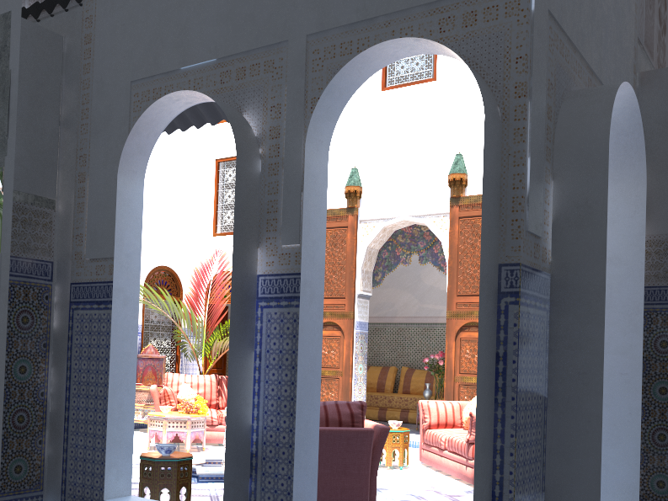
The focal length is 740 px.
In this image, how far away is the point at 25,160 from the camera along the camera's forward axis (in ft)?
11.3

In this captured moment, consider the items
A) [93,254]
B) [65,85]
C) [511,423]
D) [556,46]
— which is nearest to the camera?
[511,423]

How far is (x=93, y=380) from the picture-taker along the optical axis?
10.7ft

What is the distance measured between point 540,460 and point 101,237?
6.96 ft

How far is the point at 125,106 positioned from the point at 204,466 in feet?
10.9

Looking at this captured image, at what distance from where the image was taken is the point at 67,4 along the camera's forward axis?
370 centimetres

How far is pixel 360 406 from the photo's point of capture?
3.64 metres

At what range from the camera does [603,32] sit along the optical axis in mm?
3206

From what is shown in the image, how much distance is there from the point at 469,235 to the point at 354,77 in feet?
16.0

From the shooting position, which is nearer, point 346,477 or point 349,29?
point 349,29

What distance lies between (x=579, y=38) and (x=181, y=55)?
1.59m

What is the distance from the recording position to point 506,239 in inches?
91.4

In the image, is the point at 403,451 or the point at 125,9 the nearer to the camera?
the point at 125,9

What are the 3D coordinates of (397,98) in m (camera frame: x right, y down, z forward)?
(0.66, -1.58, 8.07)

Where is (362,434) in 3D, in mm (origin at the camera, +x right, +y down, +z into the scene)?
(141, 896, 3518)

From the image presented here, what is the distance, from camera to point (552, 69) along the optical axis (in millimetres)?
2604

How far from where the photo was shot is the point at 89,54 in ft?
11.7

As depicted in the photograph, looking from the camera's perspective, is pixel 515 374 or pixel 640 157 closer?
pixel 515 374

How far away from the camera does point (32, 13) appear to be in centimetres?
381

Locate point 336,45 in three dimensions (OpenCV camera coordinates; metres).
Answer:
(0.01, -0.73, 2.78)

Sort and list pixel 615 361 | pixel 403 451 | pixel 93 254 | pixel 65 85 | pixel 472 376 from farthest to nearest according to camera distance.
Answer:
pixel 472 376
pixel 403 451
pixel 65 85
pixel 93 254
pixel 615 361

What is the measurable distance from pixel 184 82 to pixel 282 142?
2.02 ft

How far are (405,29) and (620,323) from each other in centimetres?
144
